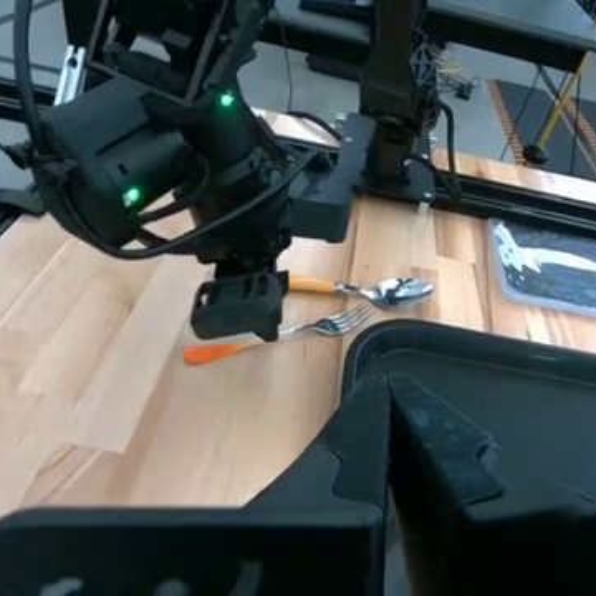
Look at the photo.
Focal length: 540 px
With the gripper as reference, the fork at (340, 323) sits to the left.
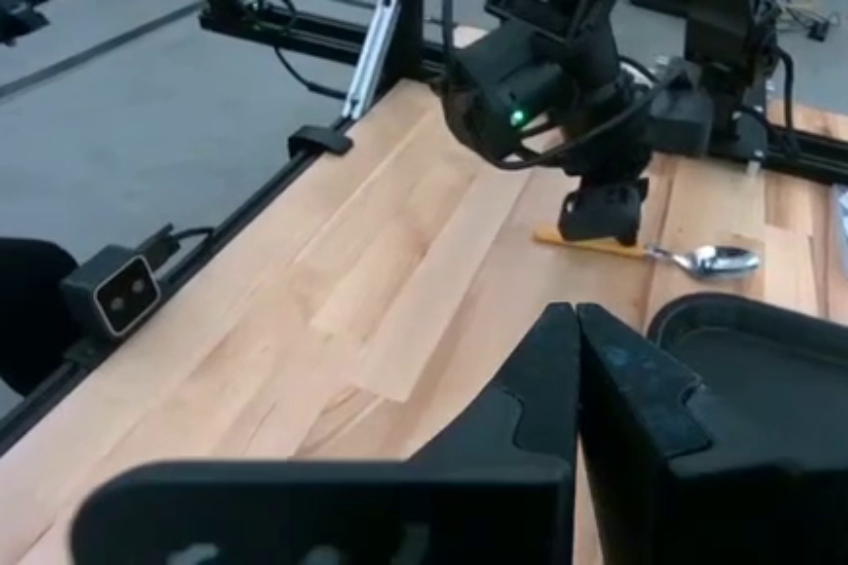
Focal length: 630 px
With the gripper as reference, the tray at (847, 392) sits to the right.
